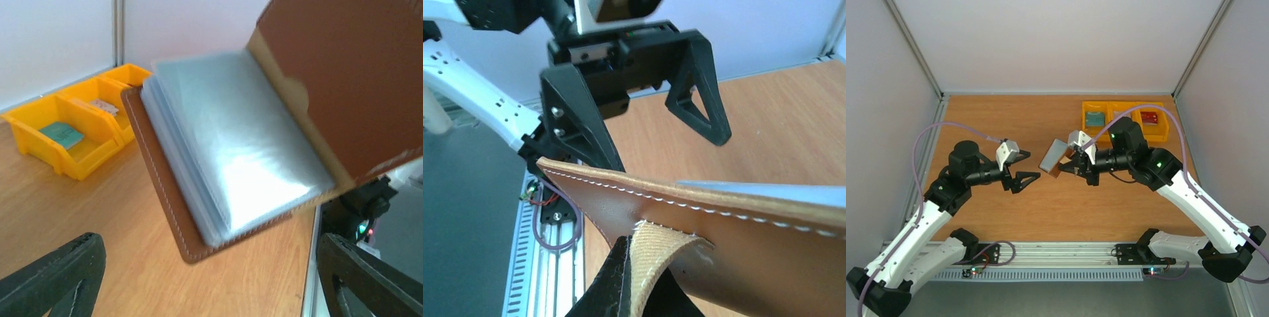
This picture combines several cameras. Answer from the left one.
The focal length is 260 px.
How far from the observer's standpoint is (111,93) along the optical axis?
0.625 meters

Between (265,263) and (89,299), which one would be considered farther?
(265,263)

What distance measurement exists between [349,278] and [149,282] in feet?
1.145

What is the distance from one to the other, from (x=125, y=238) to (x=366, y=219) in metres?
0.412

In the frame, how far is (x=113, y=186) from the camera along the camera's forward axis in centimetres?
48.3

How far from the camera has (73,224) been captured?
1.343 feet

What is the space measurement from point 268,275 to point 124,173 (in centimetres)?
32.2

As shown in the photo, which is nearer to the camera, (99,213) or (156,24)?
(99,213)

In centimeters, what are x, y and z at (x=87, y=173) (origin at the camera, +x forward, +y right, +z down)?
(46.1, -21.8, 3.0)

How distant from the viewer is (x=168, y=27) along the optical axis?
759mm

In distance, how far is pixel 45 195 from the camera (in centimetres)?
43.7

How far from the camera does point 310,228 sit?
50.6 centimetres

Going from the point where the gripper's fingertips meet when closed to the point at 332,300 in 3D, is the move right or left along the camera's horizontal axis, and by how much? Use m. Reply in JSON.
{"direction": "right", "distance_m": 0.040}

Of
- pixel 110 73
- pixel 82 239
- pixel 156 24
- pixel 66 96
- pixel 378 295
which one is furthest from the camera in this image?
pixel 156 24

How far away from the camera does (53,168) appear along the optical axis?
48.4cm

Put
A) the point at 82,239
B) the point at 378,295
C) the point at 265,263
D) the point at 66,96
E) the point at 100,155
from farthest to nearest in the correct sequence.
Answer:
1. the point at 66,96
2. the point at 100,155
3. the point at 265,263
4. the point at 82,239
5. the point at 378,295

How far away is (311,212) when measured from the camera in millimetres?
540

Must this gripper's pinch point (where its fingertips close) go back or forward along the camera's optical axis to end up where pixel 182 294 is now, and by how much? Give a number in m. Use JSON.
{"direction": "forward", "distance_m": 0.269}

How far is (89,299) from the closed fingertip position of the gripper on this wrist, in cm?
4.4

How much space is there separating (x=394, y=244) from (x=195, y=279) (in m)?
0.413

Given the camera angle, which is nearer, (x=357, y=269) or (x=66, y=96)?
(x=357, y=269)

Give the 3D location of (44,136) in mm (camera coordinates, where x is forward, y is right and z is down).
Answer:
(431, -277, -33)

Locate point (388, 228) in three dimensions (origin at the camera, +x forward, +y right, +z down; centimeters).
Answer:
(54.6, 38.1, 15.4)

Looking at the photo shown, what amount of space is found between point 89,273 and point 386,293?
8.6cm

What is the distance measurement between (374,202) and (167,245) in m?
0.345

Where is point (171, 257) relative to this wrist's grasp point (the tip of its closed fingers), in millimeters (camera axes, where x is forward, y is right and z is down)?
(307, -60, 123)

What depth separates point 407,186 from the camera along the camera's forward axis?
679 millimetres
